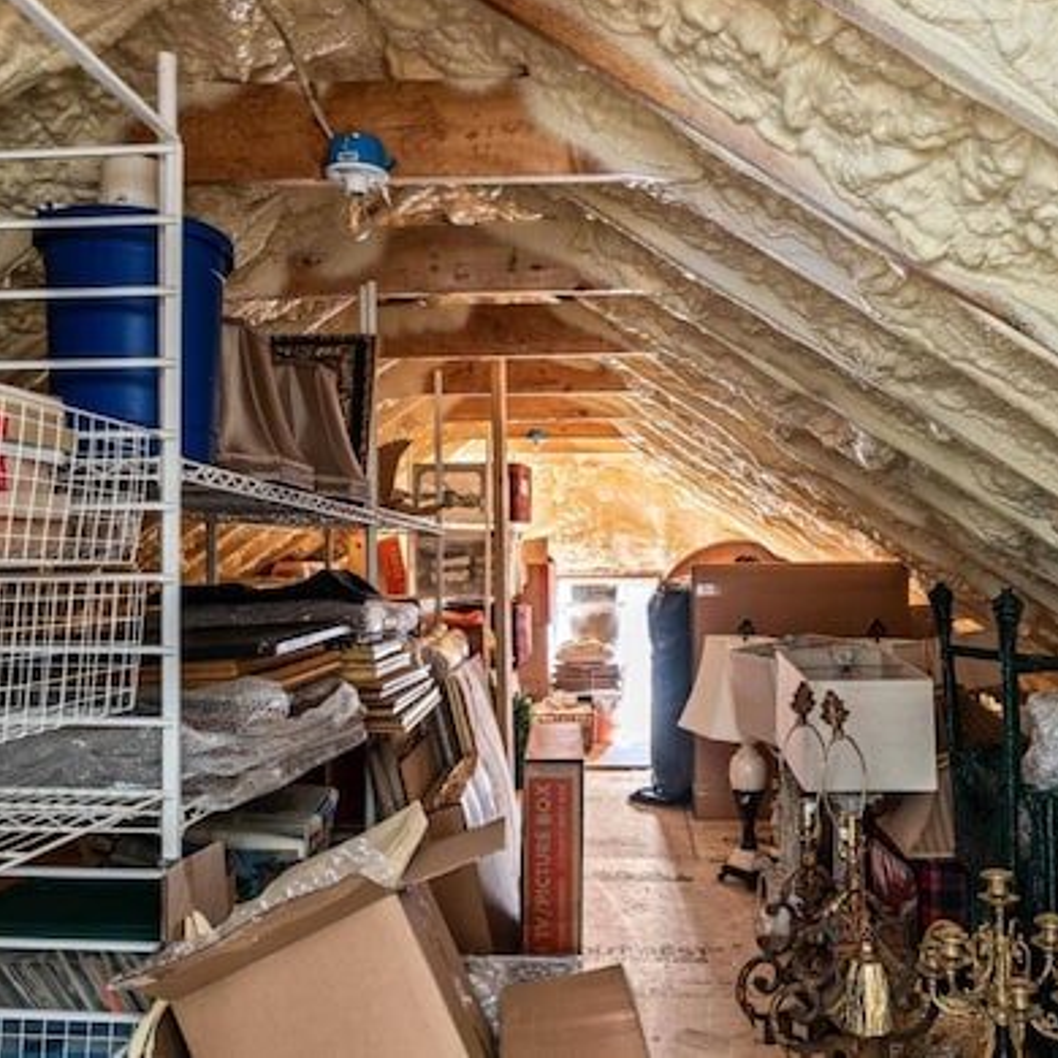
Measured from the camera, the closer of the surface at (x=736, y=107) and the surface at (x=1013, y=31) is the surface at (x=1013, y=31).
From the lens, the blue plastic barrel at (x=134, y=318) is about 360 cm away.
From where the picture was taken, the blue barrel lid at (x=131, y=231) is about 360 cm away.
